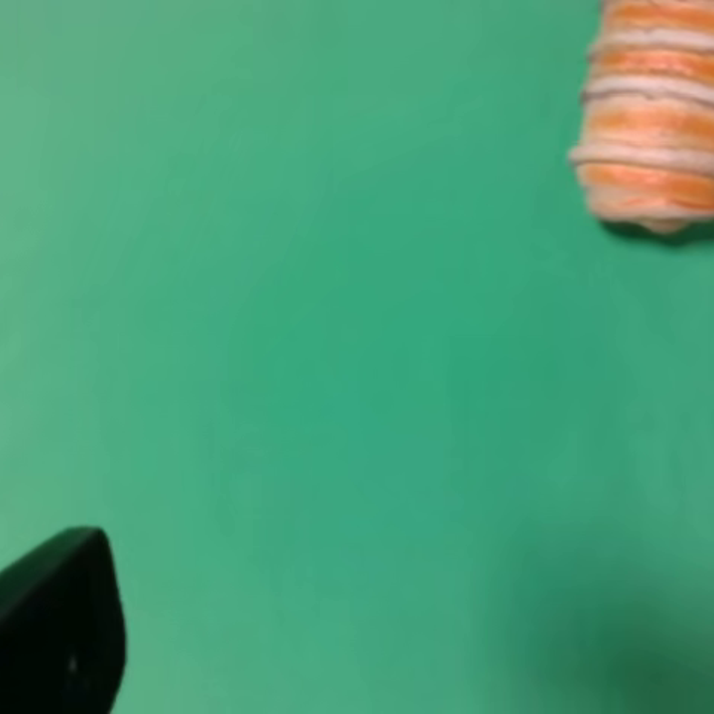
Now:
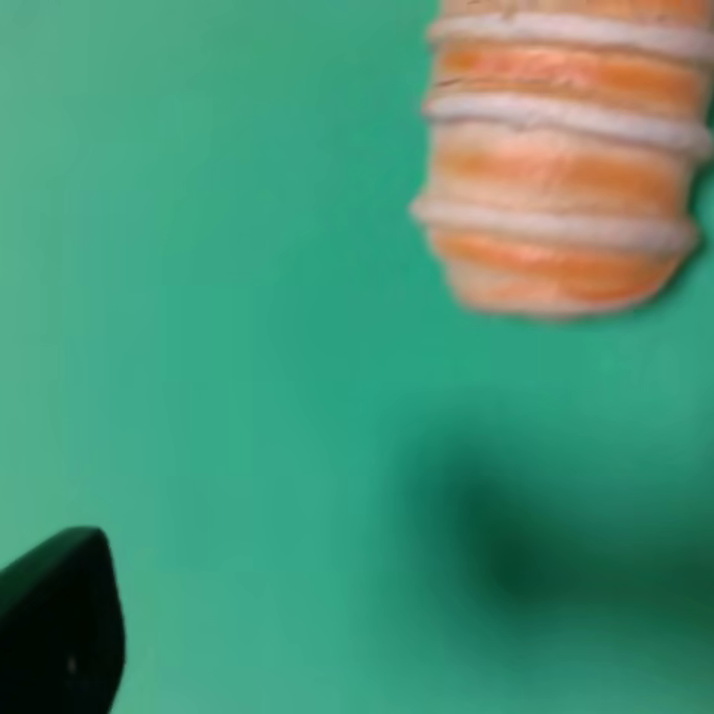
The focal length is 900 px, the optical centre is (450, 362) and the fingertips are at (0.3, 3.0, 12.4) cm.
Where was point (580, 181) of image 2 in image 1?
[687, 131]
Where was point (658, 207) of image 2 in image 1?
out of view
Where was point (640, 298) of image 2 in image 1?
out of view
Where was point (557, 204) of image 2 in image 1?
[671, 144]
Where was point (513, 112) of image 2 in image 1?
[647, 86]
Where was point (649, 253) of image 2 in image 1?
out of view
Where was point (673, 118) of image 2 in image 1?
out of view
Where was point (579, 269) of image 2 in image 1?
[683, 187]
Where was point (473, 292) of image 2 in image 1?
[609, 204]
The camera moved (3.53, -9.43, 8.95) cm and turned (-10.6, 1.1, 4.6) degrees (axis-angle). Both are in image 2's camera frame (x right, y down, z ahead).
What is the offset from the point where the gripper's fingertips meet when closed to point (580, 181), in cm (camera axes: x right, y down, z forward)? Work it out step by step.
Match in image 1: (687, 131)
Lens distortion: small
Without the rotation = (687, 131) rotated by (10.6, -1.1, -4.6) degrees = (657, -75)
Parallax in y = -75 - 181 = -256 px
Pixels from centre = -75 - 362 = -437 px
Depth = (focal length * move down - pixels from centre * move ahead) / parallax = (900 * (-9.43) - (-437) * 8.95) / (-256) = (-8487 - (-3911.15)) / (-256) = -4575.85 / (-256) = 17.9 cm
Right of the camera = (x - centre x) * depth / focal length = (580 - 450) * 17.9 / 900 = 2.6 cm
Down from the camera = (y - centre y) * depth / focal length = (181 - 362) * 17.9 / 900 = -3.6 cm
Offset = (right, down, depth) - fingertips = (2.6, -3.6, 17.9) - (0.3, 3.0, 12.4) = (2.3, -6.6, 5.5) cm
Between the fingers? no
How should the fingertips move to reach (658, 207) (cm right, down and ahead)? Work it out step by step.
Match in image 1: out of view, so can't triangulate
Estimated depth ≈ 18.4 cm
Right of the camera = (x - centre x) * depth / focal length = (658 - 450) * 18.4 / 900 = 4.3 cm
Down from the camera = (y - centre y) * depth / focal length = (207 - 362) * 18.4 / 900 = -3.2 cm
Offset = (right, down, depth) - fingertips = (4.3, -3.2, 18.4) - (0.3, 3.0, 12.4) = (4.0, -6.2, 6.0) cm
Between the fingers? no
